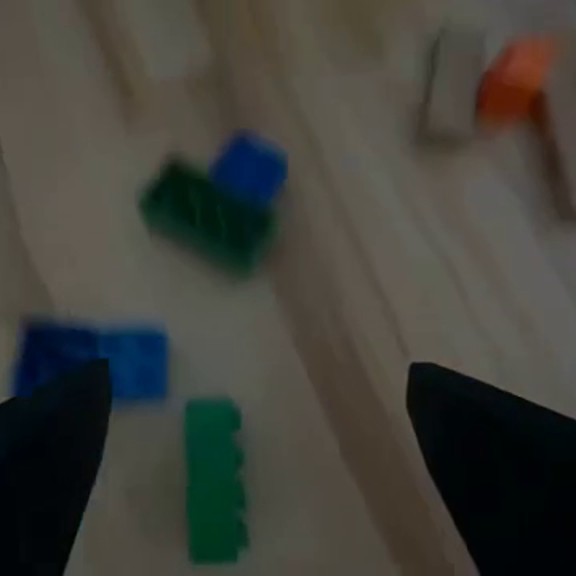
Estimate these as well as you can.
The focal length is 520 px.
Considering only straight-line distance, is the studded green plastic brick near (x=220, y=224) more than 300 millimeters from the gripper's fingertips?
no

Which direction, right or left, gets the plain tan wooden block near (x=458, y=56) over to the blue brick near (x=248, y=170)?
left

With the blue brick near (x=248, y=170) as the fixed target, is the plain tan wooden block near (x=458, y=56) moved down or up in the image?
down

